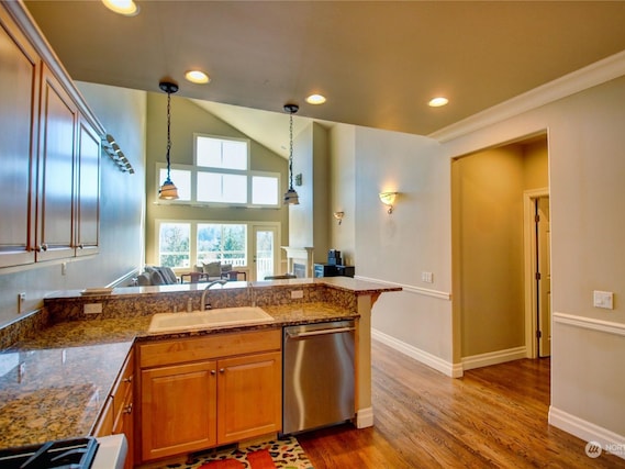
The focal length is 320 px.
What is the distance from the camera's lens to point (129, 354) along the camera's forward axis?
1765mm

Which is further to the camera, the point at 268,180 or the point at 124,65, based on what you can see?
the point at 268,180

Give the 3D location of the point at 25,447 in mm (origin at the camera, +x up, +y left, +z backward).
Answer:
(-588, 792, -899)

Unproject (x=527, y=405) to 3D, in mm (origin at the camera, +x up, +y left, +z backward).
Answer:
(-1522, -1912, -2855)

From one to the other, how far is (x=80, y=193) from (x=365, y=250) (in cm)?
399

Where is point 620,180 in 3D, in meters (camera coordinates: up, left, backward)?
(0.36, -2.08, -2.17)

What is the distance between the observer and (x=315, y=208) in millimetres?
7746

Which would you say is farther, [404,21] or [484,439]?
[484,439]

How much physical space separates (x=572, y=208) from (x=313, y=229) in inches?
223

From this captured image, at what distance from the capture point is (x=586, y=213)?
2348 mm

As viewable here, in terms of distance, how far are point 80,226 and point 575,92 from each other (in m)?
3.49

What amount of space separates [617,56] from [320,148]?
613cm

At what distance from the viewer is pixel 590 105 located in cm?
233

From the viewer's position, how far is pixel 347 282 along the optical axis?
2950mm

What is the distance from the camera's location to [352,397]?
252 centimetres

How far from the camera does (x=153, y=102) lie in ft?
28.5

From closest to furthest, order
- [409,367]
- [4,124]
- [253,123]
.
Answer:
[4,124]
[409,367]
[253,123]

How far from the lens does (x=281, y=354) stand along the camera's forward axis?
2.30 metres

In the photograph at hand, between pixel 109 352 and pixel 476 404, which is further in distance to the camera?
pixel 476 404

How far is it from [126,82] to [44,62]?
3.66ft

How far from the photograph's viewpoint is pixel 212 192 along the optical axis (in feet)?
30.2

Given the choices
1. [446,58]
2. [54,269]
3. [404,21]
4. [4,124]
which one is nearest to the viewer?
[4,124]

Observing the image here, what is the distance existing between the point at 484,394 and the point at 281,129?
7136 mm
